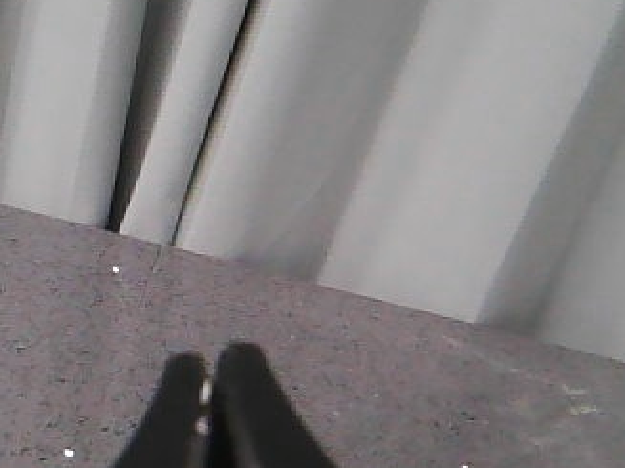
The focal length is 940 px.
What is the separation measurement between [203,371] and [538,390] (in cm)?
60.0

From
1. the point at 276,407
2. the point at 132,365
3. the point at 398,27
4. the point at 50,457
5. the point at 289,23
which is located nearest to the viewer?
the point at 276,407

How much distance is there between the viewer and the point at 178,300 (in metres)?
0.644

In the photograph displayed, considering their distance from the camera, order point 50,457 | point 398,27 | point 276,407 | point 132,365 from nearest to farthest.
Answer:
point 276,407 < point 50,457 < point 132,365 < point 398,27

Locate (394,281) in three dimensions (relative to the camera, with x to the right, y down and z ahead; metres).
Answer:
(0.063, 0.036, 0.743)

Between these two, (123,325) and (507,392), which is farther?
(507,392)

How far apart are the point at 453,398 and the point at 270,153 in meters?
0.206

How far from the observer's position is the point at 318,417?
1.912ft

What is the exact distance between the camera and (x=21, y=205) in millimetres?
701

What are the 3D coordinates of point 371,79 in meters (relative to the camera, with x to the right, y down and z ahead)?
(0.043, -0.111, 0.678)

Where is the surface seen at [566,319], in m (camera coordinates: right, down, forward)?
(0.195, 0.065, 0.766)

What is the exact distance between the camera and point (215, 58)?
63.3cm

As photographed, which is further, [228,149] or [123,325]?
[228,149]

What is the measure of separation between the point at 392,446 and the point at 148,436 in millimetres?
505

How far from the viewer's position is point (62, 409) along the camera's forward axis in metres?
0.522

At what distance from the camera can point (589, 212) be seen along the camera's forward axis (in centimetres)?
72.2

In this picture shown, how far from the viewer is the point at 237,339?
0.627m

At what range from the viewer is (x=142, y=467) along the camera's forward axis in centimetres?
8.5

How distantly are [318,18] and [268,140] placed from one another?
9.4cm

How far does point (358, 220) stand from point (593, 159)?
17.3 cm

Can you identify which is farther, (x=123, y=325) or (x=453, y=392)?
(x=453, y=392)

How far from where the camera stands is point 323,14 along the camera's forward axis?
62.7cm

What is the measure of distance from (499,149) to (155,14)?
0.258 m
